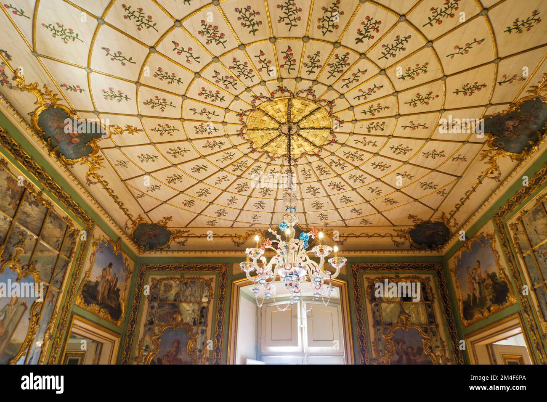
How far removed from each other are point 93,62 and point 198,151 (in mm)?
2454

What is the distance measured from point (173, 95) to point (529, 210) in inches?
272

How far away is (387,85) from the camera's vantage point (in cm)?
562

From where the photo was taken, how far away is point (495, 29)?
4695 mm

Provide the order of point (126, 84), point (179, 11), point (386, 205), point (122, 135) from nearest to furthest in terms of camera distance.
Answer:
point (179, 11), point (126, 84), point (122, 135), point (386, 205)

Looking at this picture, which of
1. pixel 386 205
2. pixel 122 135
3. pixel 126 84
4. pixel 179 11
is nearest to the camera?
pixel 179 11

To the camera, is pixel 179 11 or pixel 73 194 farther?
pixel 73 194

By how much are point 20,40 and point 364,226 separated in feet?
28.0

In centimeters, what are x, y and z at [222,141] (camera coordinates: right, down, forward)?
(-101, -120, 679)

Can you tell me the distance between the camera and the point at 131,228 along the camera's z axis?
9.60 metres

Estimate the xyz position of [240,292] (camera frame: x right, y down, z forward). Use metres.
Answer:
(-1.00, 2.83, 10.46)

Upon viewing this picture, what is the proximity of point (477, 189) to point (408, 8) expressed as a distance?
4822mm

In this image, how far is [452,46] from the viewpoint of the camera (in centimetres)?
494

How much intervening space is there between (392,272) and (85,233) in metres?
8.14

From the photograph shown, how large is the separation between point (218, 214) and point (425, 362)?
6620 mm

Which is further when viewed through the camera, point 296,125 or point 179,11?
point 296,125

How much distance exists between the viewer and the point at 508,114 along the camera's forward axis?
19.4 ft

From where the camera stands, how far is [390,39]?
4.95 metres

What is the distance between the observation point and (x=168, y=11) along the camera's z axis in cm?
463

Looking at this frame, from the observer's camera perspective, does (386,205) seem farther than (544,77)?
Yes

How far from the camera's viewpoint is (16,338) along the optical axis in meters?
5.60

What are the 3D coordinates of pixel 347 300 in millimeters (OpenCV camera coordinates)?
(2076, 2782, 9492)

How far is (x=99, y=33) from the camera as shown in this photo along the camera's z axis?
482 centimetres
